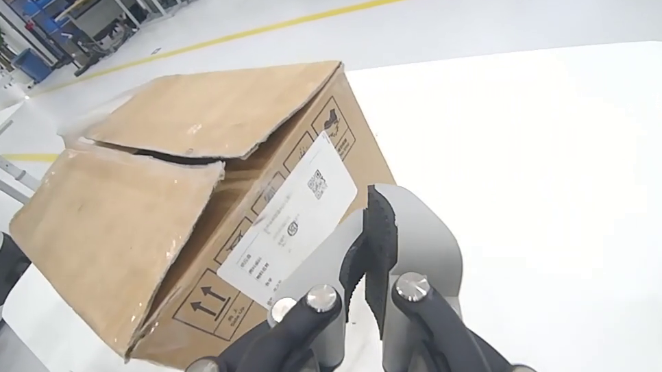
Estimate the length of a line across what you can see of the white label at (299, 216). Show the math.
True size ≈ 12.6 cm
Opposite edges: (244, 292), (341, 160)
Apparent size = √((341 - 244)² + (292 - 160)²) = 164 px
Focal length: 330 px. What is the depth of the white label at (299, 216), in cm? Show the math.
Distance = focal length · true size / apparent size = 330 · 12.6 / 164 = 25.4 cm
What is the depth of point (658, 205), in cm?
26.3
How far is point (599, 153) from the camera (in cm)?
31.1
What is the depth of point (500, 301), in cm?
26.8
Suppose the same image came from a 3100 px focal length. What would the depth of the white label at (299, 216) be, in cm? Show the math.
Distance = focal length · true size / apparent size = 3100 · 12.6 / 164 = 238.2 cm
